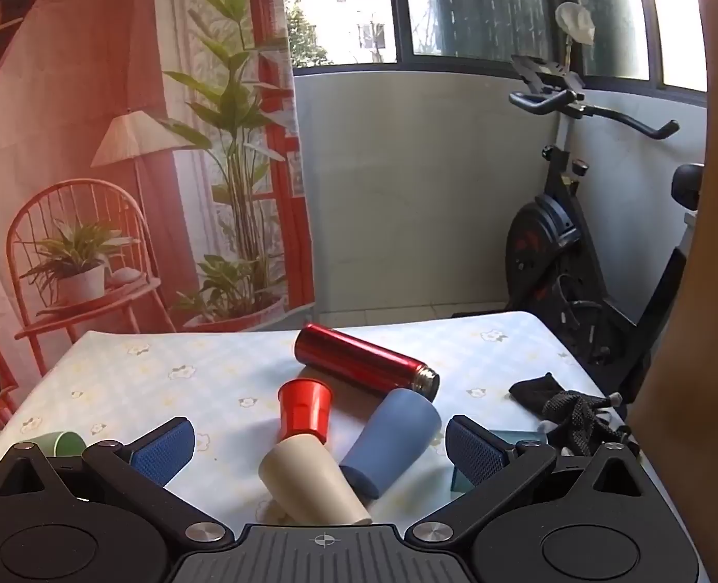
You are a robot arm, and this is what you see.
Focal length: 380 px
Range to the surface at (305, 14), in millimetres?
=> about 1232 mm
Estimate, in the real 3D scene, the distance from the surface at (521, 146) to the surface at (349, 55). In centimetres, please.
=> about 75.7 cm
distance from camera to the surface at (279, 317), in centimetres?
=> about 125.7 cm
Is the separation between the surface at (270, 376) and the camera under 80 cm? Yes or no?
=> yes
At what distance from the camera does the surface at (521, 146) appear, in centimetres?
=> about 138.1 cm
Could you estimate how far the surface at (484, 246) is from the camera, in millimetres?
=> about 1569 mm
